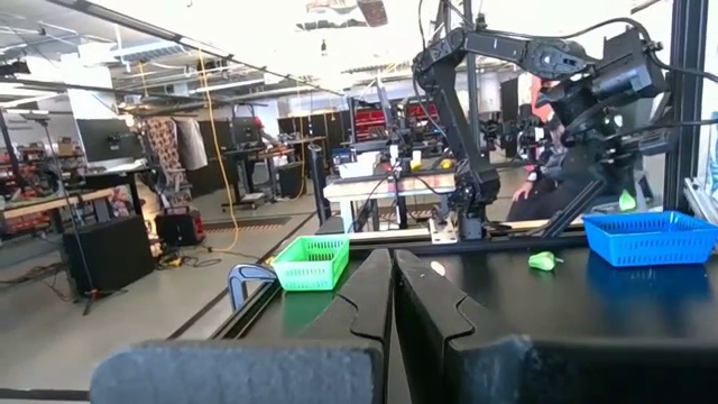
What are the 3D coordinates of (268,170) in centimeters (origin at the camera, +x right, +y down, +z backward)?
(-135.1, -51.1, -530.3)

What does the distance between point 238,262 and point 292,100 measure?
7.976ft

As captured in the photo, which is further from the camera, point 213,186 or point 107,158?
point 213,186

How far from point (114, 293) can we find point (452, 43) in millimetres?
3448

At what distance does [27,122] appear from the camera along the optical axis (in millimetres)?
3357

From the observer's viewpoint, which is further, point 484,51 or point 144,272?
point 144,272

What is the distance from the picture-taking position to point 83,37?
4299 mm

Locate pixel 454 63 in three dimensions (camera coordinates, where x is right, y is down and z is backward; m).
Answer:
(0.186, -0.281, -0.719)

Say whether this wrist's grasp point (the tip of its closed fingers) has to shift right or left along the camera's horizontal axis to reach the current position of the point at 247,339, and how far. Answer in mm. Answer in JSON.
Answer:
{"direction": "left", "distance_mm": 164}

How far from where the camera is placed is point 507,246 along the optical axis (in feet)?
2.28

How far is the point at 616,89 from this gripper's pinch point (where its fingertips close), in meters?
0.53

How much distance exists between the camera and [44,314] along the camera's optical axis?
276.3cm

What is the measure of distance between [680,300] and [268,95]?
16.247 feet

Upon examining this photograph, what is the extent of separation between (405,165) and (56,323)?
2751 mm

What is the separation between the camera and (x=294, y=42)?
459.6 centimetres

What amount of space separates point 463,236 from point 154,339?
2.26 metres

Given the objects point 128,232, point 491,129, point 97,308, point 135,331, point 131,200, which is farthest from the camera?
point 131,200

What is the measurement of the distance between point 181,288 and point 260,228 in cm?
154.6

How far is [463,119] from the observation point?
28.13 inches

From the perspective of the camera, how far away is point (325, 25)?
4.46m

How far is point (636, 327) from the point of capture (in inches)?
16.26

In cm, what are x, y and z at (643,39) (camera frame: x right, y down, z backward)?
(36.2, -21.2, -46.1)

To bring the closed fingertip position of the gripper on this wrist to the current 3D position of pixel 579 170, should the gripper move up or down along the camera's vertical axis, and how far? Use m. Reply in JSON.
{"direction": "up", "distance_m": 0.072}

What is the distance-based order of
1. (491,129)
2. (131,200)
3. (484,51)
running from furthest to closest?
(131,200), (491,129), (484,51)

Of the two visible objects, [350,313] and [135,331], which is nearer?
[350,313]

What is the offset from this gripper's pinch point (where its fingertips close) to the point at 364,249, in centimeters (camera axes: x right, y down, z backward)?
(-0.5, 7.3, -64.0)

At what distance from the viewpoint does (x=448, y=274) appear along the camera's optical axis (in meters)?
0.61
